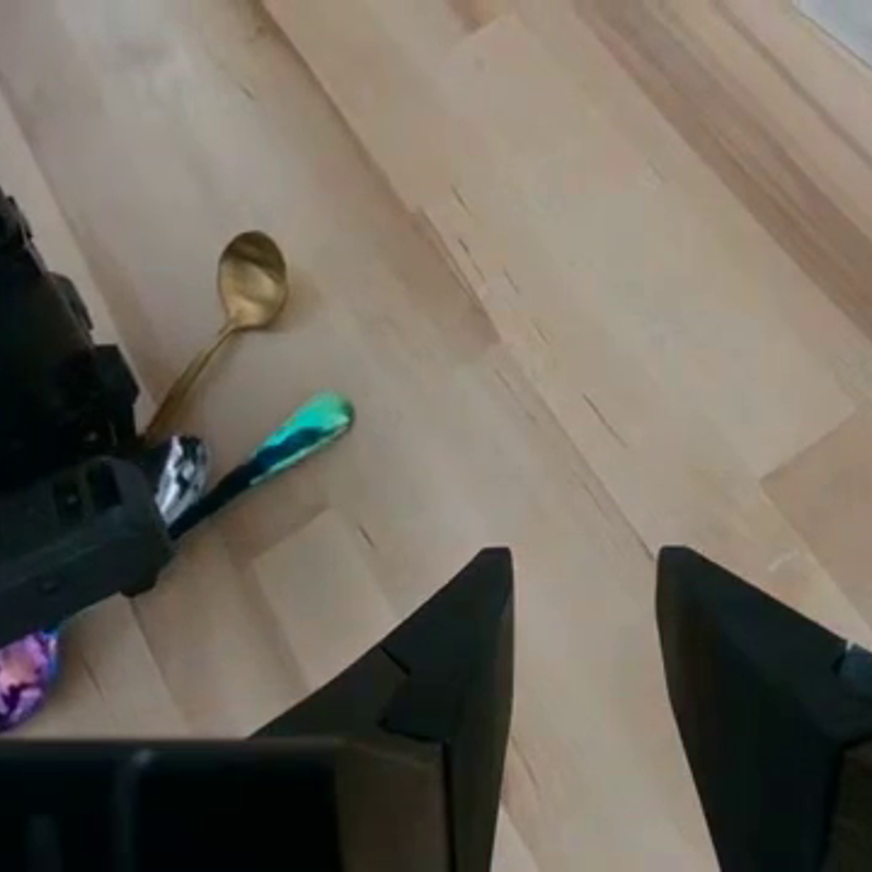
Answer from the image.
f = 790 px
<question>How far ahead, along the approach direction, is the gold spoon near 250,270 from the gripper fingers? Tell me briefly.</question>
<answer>23.6 cm in the pointing direction.</answer>
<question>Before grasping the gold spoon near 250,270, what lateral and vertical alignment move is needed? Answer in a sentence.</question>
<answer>I'd say 12.5 cm to the left and 0.8 cm up.</answer>
